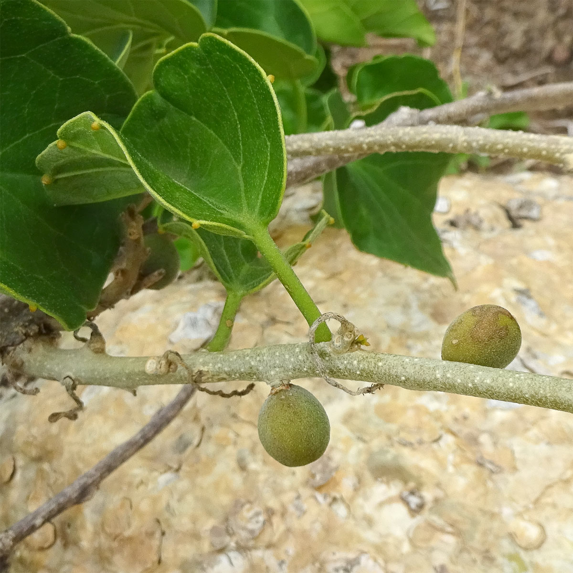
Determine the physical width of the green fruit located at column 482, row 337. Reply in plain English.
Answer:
Width-wise, the green fruit located at column 482, row 337 comes in at 1.2 centimeters.
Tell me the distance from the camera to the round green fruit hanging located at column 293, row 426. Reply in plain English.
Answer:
Looking through the camera, the round green fruit hanging located at column 293, row 426 is about 12.7 centimeters away.
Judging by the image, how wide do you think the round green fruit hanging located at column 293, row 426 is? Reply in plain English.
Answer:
The breadth of the round green fruit hanging located at column 293, row 426 is about 1.2 centimeters.
